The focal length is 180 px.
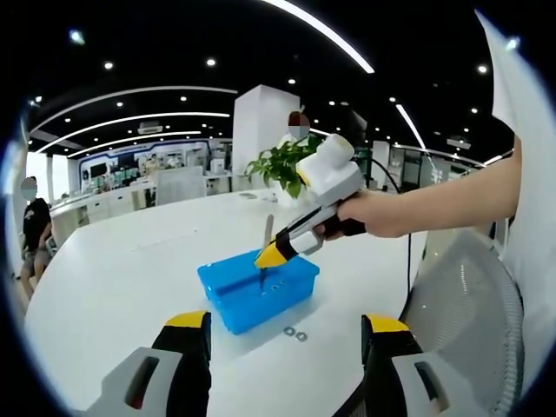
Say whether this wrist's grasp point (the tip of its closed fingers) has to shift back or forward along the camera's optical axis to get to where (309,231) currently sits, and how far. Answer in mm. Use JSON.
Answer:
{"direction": "forward", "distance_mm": 99}

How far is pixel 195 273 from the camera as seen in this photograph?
34.2 centimetres

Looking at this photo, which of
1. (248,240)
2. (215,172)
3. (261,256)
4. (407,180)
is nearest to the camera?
(261,256)

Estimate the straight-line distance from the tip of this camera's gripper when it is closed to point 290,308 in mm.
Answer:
173

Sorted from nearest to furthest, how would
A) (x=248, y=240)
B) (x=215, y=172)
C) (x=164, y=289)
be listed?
(x=164, y=289) < (x=248, y=240) < (x=215, y=172)

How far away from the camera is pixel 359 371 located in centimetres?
15.9

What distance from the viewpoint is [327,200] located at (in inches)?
8.28

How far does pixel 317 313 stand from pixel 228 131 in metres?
5.460

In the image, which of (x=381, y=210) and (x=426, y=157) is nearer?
(x=381, y=210)

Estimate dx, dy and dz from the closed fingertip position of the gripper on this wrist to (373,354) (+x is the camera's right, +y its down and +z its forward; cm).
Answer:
(3.7, 0.3, -5.0)

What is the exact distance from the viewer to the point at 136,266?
0.327 meters

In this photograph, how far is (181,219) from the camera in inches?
26.04

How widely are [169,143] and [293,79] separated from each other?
3.671 meters

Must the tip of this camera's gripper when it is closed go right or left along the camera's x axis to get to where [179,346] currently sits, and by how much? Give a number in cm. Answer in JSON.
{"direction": "left", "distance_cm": 5.4}

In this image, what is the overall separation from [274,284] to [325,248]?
0.205 m

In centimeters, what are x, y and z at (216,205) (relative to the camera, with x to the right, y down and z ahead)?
(-36.4, -10.8, 87.8)

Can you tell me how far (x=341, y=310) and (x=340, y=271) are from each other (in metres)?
0.118

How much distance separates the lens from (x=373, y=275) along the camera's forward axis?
0.359 meters

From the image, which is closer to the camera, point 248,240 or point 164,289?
point 164,289

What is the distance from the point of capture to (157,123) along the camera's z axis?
3.468 meters

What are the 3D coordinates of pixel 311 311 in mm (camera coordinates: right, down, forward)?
(36, 134, 268)

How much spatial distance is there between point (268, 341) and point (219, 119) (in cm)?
555.4

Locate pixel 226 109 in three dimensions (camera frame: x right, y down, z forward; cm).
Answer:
(-159.6, -300.1, 381.7)

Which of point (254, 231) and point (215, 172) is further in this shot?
point (215, 172)

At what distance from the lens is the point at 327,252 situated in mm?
460

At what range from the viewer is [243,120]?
2.997 m

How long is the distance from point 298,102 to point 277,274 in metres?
3.763
